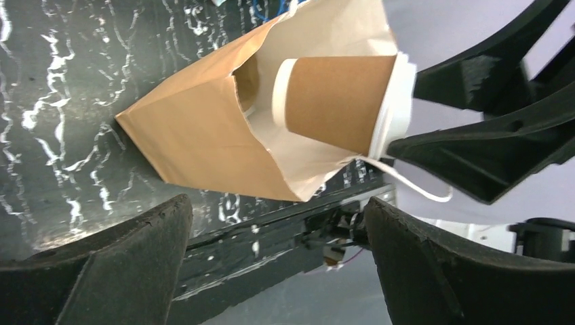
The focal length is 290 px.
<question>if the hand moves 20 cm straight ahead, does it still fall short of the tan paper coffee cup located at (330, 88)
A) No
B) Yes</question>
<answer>A</answer>
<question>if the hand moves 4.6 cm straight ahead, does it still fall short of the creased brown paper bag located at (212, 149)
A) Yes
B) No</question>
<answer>A</answer>
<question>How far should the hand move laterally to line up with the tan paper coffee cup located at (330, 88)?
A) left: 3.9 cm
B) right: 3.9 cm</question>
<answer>B</answer>
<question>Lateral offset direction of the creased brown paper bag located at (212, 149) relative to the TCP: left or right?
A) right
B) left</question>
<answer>B</answer>
